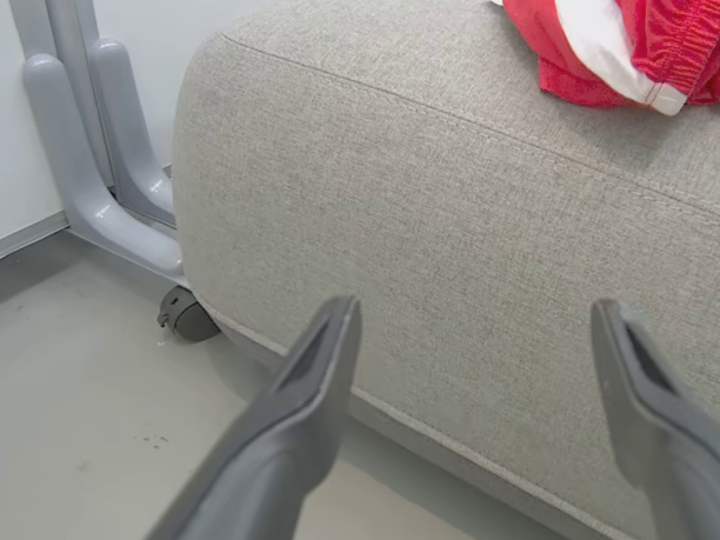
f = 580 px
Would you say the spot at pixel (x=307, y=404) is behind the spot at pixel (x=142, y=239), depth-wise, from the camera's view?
no
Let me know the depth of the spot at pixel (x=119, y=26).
approximately 62.6 cm
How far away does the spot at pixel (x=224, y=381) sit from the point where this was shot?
approximately 57.4 cm
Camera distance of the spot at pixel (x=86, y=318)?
approximately 63.8 cm
